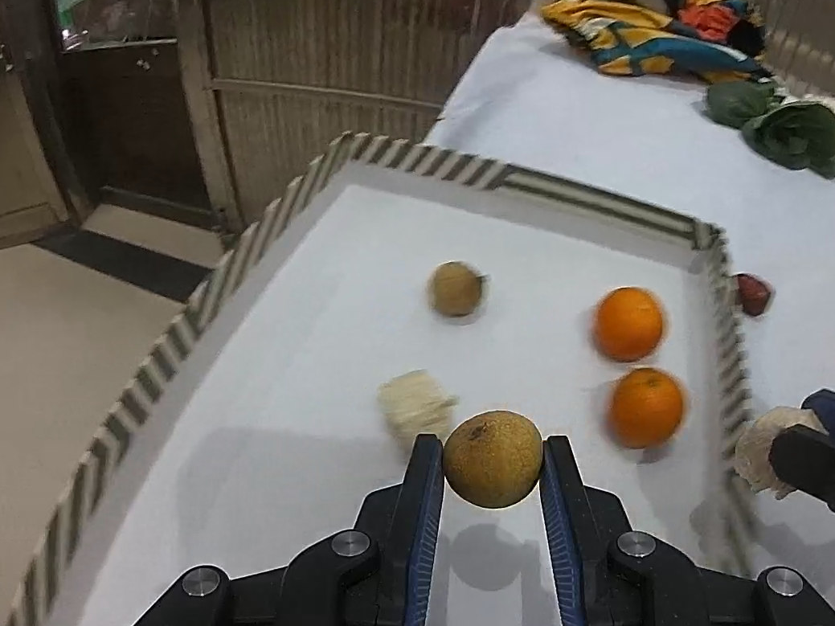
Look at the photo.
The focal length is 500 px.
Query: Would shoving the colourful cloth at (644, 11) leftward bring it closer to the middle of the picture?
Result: yes
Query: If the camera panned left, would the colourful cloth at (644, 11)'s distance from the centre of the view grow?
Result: yes
